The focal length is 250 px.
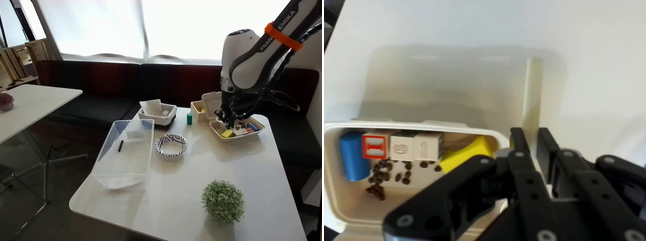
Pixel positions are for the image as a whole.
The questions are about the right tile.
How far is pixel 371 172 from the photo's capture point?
1.157 feet

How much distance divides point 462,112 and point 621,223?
0.256 metres

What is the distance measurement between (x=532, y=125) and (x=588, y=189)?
80 mm

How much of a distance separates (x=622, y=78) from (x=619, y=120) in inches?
2.07

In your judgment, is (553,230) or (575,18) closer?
(553,230)

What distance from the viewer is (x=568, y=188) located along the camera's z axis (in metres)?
0.109

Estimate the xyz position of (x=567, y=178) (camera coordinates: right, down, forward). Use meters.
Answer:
(0.037, 0.026, 0.111)

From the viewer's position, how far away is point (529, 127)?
170 millimetres

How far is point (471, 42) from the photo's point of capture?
0.285 meters

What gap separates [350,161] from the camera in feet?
1.054

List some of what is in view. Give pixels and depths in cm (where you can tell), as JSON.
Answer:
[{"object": "blue cylinder", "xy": [355, 157], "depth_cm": 32.0}, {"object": "pale plastic spoon", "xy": [533, 90], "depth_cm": 16.3}, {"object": "yellow block", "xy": [467, 154]}]

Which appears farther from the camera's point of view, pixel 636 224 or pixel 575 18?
pixel 575 18

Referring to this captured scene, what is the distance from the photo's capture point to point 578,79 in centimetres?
29.3

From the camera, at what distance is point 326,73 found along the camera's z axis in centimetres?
30.8

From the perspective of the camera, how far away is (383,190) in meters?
0.367

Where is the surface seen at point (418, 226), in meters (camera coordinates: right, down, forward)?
(-0.022, 0.035, 0.081)

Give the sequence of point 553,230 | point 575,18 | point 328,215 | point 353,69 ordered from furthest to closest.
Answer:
1. point 328,215
2. point 353,69
3. point 575,18
4. point 553,230

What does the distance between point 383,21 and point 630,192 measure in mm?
289
